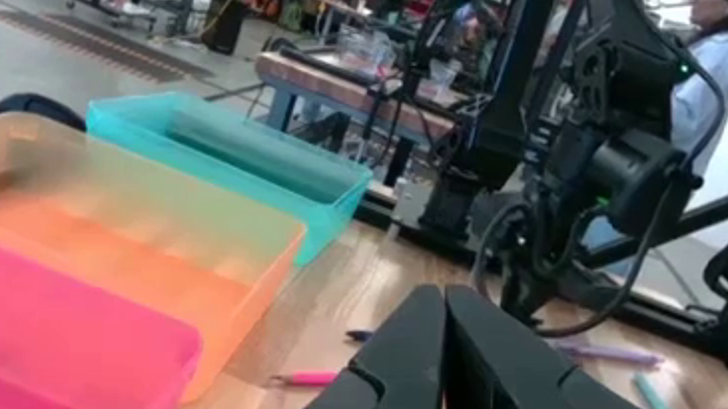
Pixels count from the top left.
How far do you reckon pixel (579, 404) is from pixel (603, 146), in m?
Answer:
Estimated: 0.520m.
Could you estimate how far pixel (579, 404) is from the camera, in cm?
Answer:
Estimated at 6.5cm.
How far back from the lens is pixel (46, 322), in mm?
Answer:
About 338mm from the camera.
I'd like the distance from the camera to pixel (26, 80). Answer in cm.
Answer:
Pixel (26, 80) sits about 345.3cm away.
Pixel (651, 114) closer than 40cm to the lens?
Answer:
no
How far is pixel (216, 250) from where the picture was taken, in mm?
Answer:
Estimated at 531mm.
